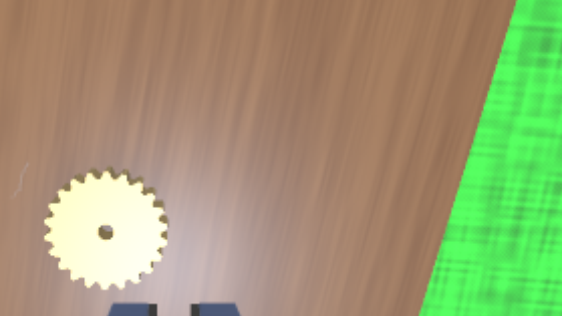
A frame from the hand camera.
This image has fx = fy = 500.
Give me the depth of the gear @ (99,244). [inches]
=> 6.1
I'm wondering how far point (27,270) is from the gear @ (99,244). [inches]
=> 1.2
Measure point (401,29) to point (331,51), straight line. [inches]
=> 0.9
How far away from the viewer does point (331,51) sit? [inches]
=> 6.6
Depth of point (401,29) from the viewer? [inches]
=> 6.7
